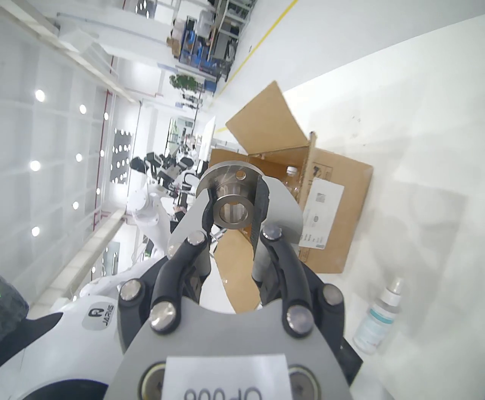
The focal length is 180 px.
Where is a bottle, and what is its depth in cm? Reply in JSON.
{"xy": [373, 329], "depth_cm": 27.0}
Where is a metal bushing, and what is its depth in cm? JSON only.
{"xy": [231, 182], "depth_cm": 12.6}
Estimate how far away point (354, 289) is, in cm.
35.1
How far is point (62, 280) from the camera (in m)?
4.47
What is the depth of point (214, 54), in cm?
472.2
